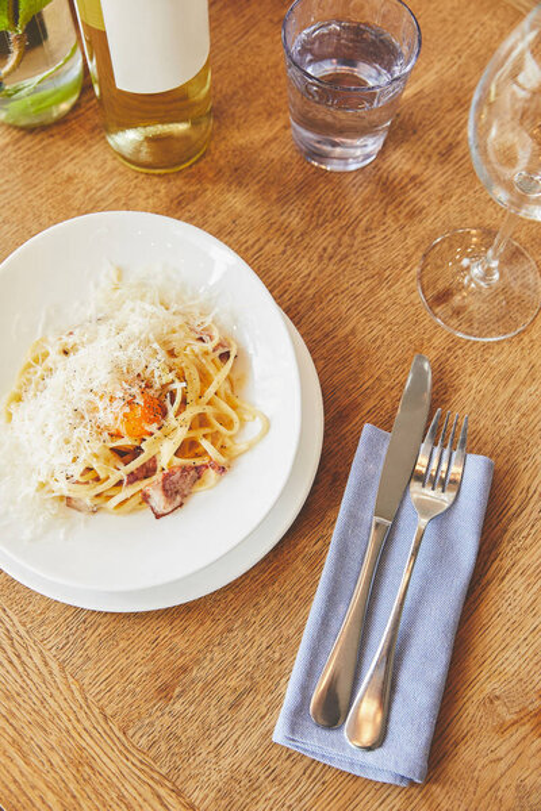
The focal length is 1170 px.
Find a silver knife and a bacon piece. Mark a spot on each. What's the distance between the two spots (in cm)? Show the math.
Silver knife: pixel (383, 517), depth ≈ 70.0 cm
Bacon piece: pixel (175, 487), depth ≈ 68.9 cm
Gap in the image plane ≈ 12.5 cm
Depth gap = 70.0 - 68.9 = 1.1 cm
Straight-line distance = √(gap in the image plane² + depth gap²) = √(12.5² + 1.1²) = 12.5 cm
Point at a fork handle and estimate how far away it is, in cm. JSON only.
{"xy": [380, 669], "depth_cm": 65.8}
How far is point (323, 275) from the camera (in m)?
0.800
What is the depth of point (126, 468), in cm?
69.8
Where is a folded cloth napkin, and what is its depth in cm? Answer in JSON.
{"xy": [414, 627], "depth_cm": 67.8}
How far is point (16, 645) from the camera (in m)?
0.687
